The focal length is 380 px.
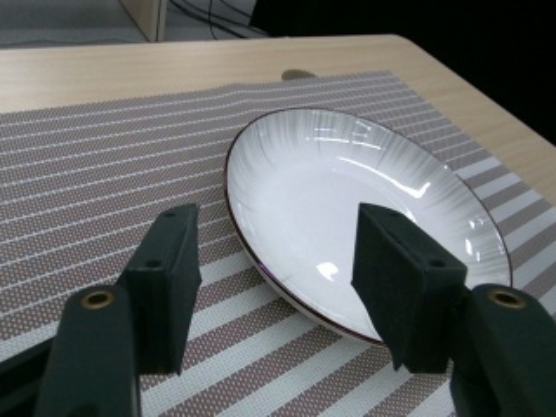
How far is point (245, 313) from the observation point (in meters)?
0.196

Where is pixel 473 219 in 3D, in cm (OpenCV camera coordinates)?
(13.1, 0.8, 26.4)

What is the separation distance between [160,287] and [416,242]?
2.11 inches

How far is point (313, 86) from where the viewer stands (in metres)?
0.376

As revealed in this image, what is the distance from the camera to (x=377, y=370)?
7.83 inches

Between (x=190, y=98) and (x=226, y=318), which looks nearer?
(x=226, y=318)

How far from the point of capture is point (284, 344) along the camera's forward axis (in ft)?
0.628

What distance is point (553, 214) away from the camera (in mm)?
353

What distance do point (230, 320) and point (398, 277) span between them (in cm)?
12.7

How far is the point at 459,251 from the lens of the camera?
25.7 cm

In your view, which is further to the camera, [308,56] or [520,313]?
[308,56]

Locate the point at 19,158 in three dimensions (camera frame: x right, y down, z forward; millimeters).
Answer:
(-154, -30, 213)

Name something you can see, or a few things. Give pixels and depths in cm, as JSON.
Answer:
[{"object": "placemat", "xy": [37, 174], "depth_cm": 21.0}, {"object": "plate", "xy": [350, 200], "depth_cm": 27.5}]

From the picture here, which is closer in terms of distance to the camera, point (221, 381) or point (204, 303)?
point (221, 381)

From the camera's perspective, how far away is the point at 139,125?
0.262 meters

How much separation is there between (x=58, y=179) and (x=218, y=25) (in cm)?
184.3

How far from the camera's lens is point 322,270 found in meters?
0.228

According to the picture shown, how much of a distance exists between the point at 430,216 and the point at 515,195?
5.16 inches
